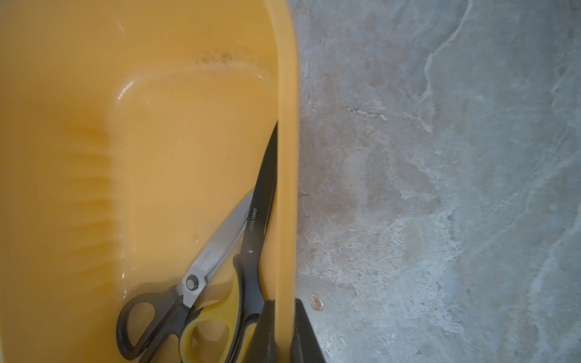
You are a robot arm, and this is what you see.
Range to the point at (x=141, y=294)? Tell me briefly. From where the picture was taken, the point at (x=141, y=294) is about 16.9 centimeters away.
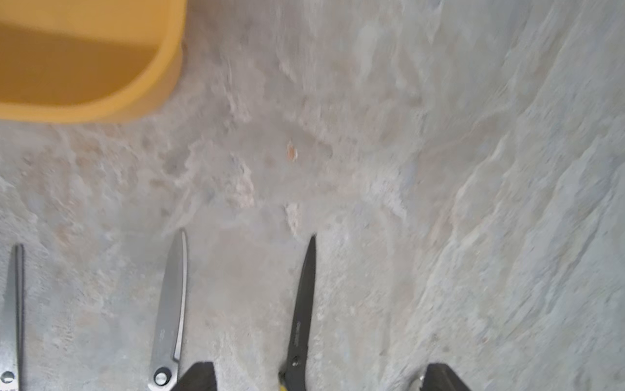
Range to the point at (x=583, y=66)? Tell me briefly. From where the picture was taken, the point at (x=583, y=66) is about 26.6 centimeters away.
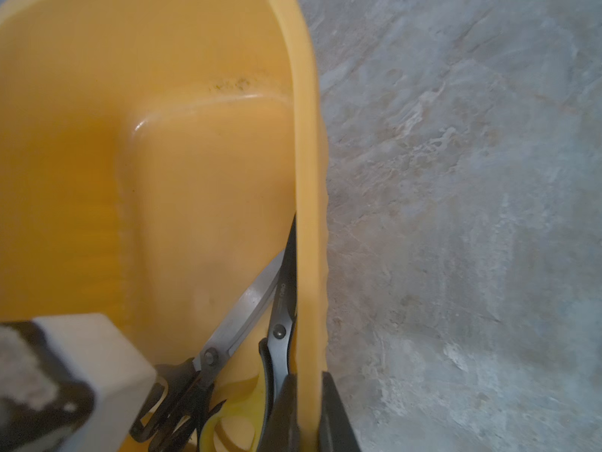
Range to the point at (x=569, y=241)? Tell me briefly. From where the picture was taken, the point at (x=569, y=241) is about 12.7 centimeters away.
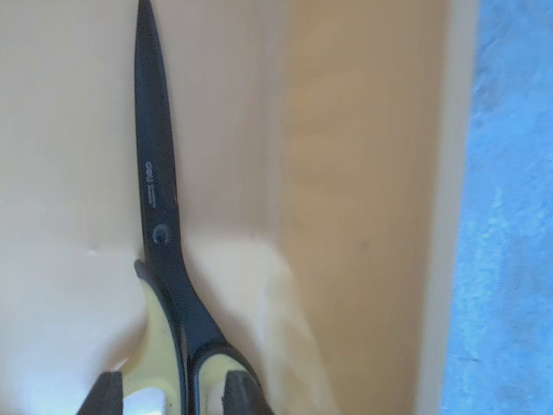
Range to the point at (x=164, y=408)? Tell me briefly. From where the picture was taken, the point at (x=164, y=408) is about 13.5 centimeters away.
